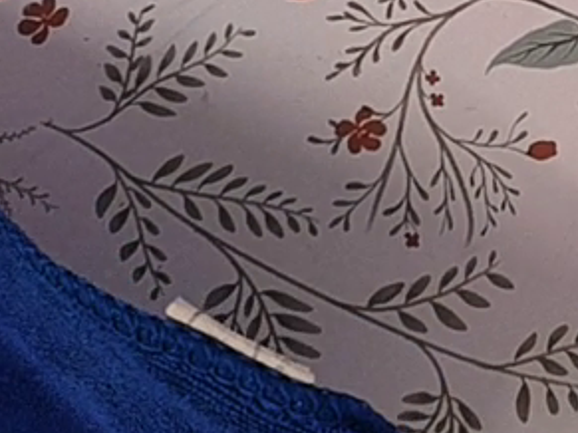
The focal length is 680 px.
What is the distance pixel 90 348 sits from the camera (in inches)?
6.61

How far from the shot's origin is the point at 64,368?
17.2 centimetres

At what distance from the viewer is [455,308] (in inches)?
6.82

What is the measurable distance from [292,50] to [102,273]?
8.3 centimetres

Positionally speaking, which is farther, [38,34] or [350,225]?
[38,34]

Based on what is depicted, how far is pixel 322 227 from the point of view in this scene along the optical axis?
0.180m

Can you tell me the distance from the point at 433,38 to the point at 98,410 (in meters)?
0.138

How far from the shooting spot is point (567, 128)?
0.178 metres

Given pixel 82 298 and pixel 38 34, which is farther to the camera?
pixel 38 34

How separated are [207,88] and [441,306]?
0.089 m

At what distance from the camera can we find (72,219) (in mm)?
188

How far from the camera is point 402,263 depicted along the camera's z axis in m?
0.177

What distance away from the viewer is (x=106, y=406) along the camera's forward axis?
169 millimetres

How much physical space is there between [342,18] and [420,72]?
2.8cm

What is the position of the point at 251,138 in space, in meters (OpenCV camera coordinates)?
(-0.010, -0.022, 0.187)

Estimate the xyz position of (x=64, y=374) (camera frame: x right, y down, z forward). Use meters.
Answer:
(-0.060, 0.043, 0.172)

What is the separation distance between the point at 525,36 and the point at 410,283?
7.9cm

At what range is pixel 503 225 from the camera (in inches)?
6.91

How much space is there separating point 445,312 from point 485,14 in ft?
0.285

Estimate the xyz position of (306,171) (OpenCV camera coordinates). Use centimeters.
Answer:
(0.5, -1.2, 18.4)
